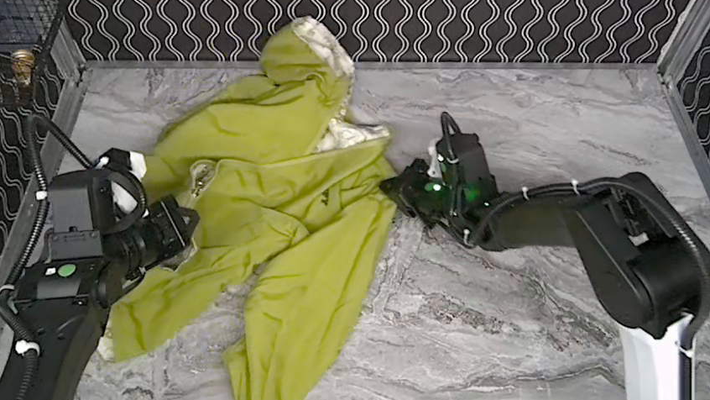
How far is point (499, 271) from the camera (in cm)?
95.4
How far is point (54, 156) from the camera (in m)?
1.128
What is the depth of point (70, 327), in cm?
53.2
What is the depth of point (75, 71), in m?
1.240
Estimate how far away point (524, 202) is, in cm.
73.6
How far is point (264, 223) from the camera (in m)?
0.942
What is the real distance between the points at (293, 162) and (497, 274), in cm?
36.8
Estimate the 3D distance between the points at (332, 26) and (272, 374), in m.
0.635
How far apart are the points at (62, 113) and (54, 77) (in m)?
0.073
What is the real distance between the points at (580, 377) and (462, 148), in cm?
36.0
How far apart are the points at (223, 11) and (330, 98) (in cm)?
27.7
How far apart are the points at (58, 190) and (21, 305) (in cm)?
11.6
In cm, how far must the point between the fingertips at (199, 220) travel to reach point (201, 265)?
12.4
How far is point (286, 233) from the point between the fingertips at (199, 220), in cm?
15.7
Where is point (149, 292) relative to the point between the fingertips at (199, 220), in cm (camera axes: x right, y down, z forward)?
-9.0, 11.5, 8.1
